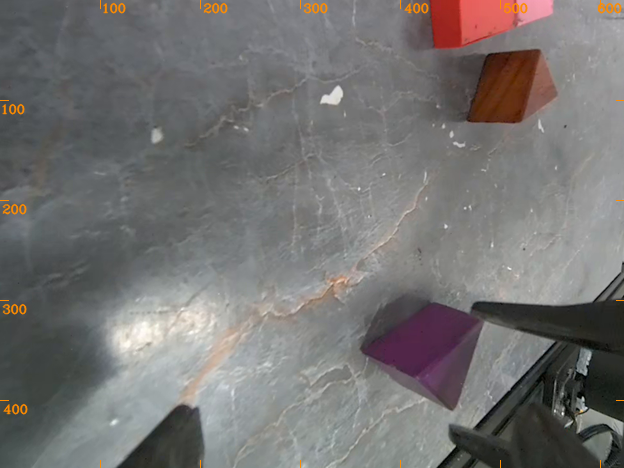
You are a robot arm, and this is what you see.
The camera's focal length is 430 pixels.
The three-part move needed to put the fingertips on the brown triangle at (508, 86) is 3.2 inches to the right, 1.1 inches up and 6.2 inches forward.
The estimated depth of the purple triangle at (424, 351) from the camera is 7.0 inches.
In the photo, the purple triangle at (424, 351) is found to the right of the gripper.
